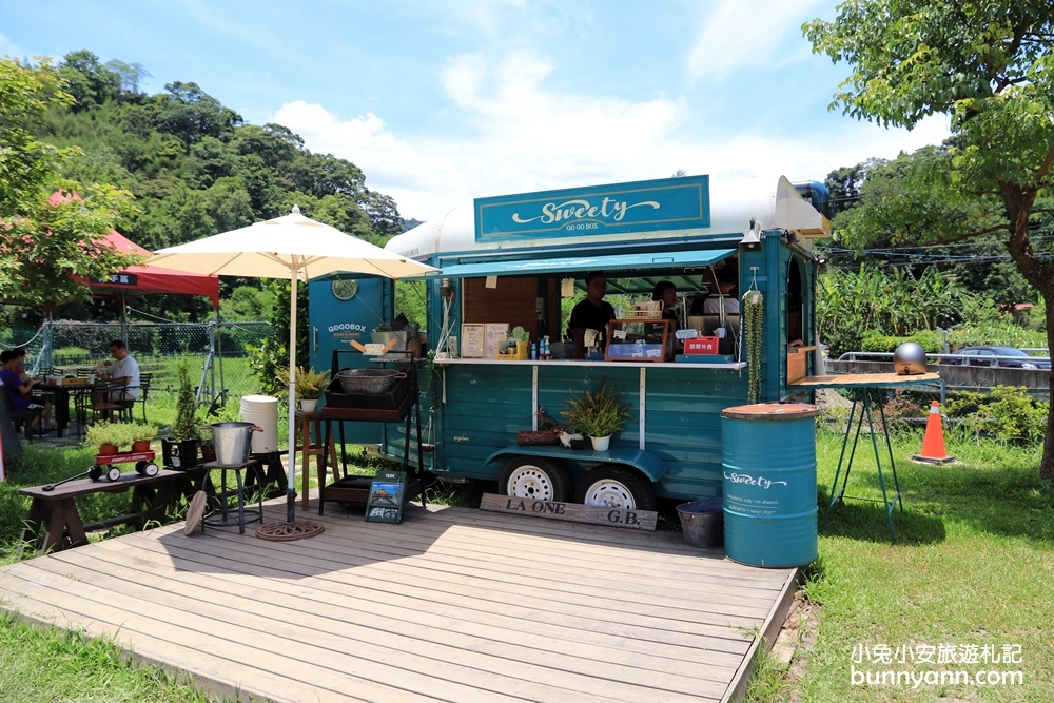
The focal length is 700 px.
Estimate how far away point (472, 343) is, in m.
6.26
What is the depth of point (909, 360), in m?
5.50
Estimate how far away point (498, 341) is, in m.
6.20
